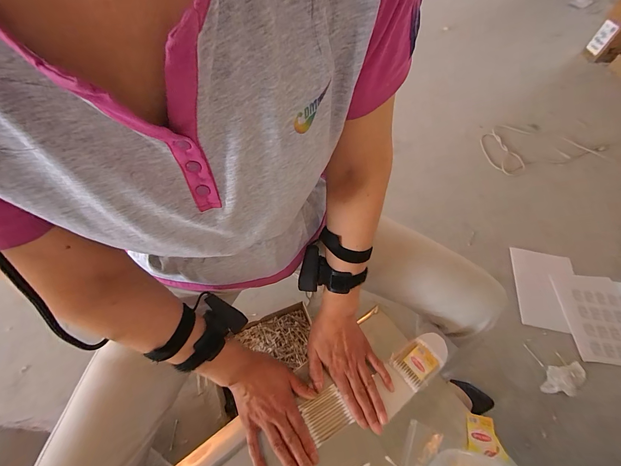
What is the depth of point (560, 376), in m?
0.841
